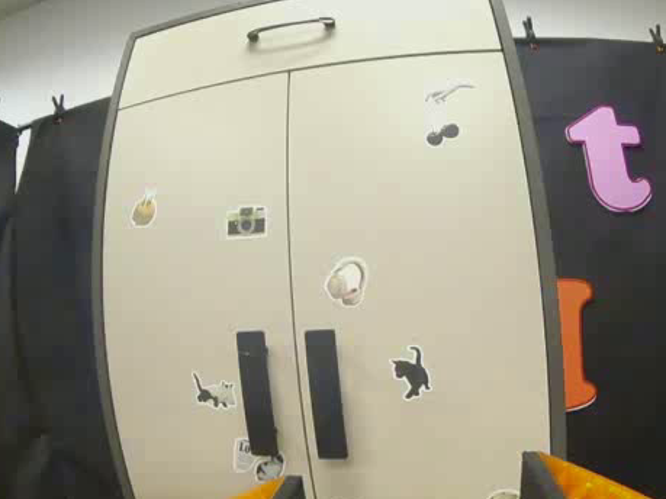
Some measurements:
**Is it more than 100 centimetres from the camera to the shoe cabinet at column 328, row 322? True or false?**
False.

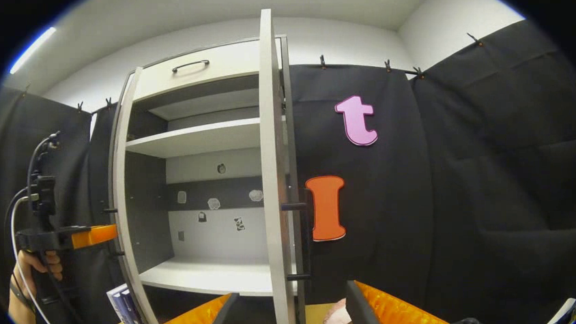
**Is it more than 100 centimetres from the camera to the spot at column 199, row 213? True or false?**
False.

